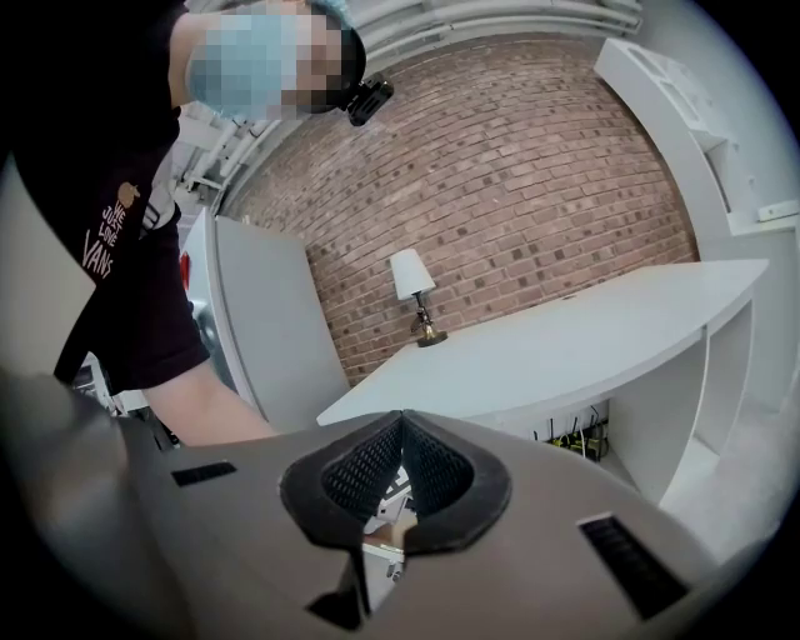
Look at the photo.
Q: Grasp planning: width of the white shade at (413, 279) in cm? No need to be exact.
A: approximately 13 cm
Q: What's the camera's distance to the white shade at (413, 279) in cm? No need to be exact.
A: approximately 71 cm
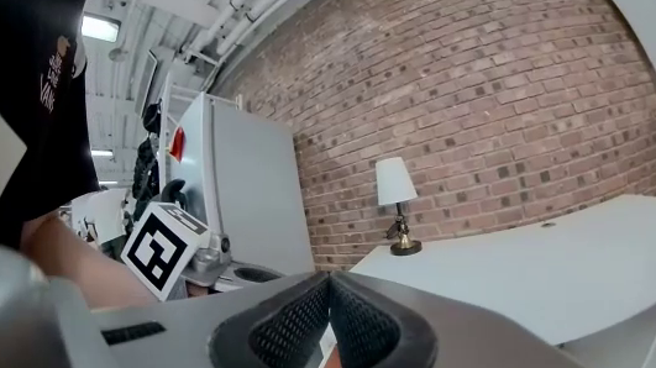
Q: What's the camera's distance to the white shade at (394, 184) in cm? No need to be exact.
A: approximately 70 cm
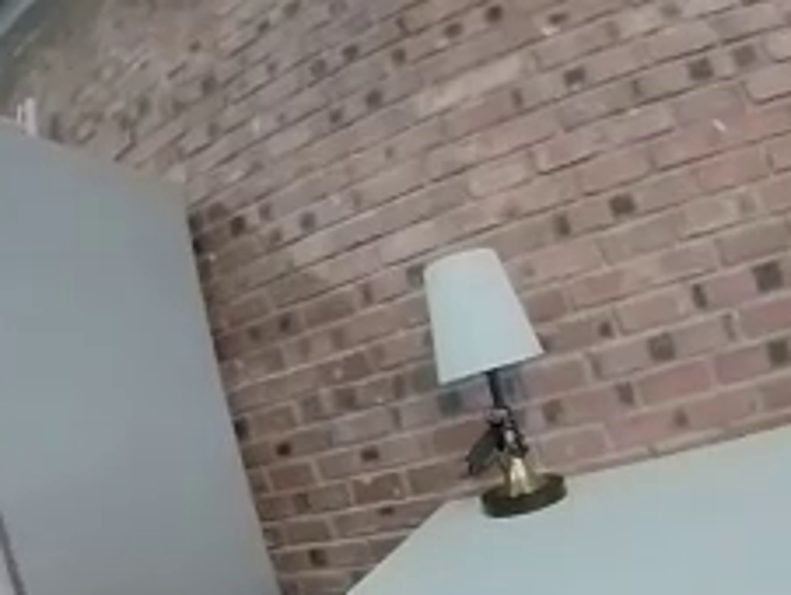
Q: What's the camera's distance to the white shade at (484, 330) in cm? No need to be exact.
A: approximately 74 cm
